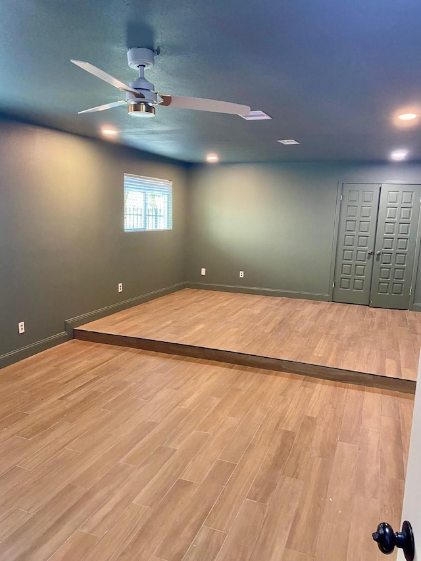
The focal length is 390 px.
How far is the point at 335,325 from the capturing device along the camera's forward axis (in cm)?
538

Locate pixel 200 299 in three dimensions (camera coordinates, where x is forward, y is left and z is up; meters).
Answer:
(6.81, 0.17, -0.33)

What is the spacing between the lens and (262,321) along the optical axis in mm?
5402

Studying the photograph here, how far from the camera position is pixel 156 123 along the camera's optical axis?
13.1 feet

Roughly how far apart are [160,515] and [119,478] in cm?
40

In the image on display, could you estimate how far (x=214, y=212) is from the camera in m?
7.41

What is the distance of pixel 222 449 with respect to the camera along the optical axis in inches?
103

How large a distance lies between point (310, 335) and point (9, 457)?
3502 mm

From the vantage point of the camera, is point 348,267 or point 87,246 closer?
point 87,246

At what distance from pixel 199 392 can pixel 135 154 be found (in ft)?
12.8

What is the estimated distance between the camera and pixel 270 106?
3195 mm

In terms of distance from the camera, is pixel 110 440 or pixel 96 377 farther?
pixel 96 377

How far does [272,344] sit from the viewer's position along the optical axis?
4398 mm

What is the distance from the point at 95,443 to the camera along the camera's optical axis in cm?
264

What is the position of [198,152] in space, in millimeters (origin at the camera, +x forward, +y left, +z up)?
(5988, 187, 1962)

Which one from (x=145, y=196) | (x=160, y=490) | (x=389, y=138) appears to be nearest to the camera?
(x=160, y=490)

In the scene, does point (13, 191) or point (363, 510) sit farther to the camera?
point (13, 191)

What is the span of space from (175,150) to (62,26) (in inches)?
159

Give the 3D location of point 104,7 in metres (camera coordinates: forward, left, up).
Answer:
(1.71, 0.46, 1.20)

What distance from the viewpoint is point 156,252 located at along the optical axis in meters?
6.67

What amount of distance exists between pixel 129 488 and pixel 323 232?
18.2ft

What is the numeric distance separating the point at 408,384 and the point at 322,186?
406 centimetres

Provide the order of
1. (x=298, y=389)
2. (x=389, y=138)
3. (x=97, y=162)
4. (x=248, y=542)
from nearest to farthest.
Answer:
1. (x=248, y=542)
2. (x=298, y=389)
3. (x=389, y=138)
4. (x=97, y=162)
